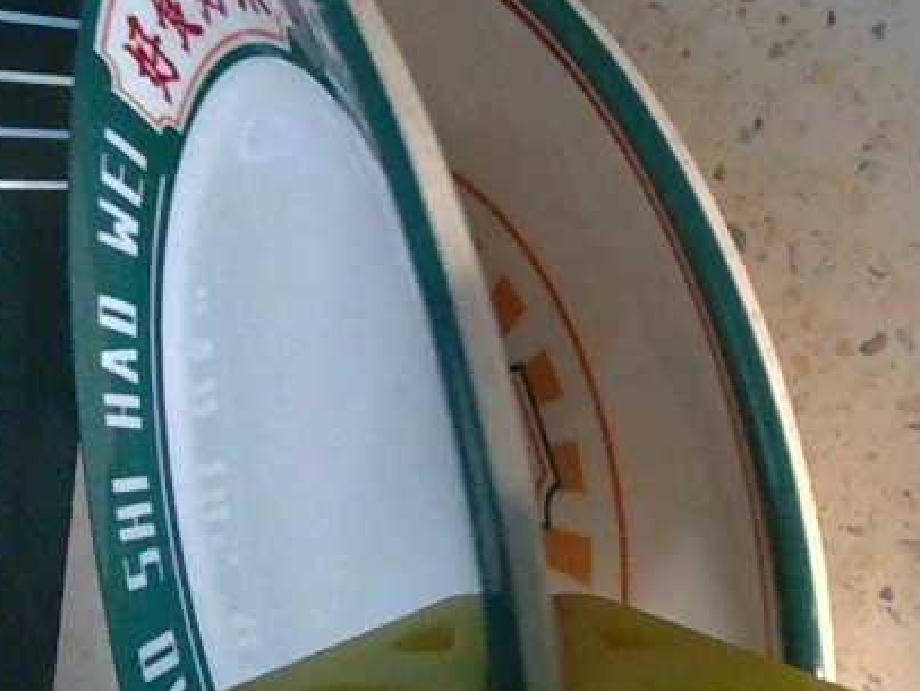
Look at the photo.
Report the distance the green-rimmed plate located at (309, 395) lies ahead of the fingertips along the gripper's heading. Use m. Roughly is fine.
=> 0.08 metres
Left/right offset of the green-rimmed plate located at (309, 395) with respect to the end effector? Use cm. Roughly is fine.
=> Left by 4 centimetres
